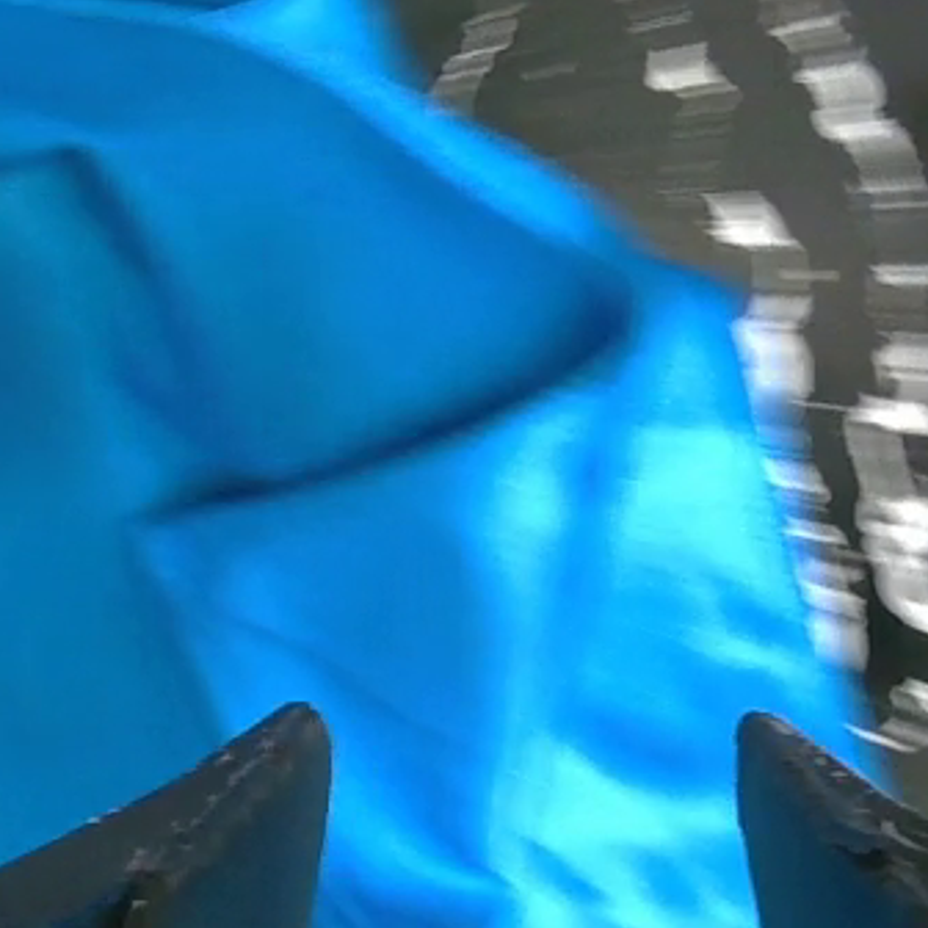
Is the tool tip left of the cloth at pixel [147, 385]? no
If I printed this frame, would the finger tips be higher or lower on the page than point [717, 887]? higher
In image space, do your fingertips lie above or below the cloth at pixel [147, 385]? below
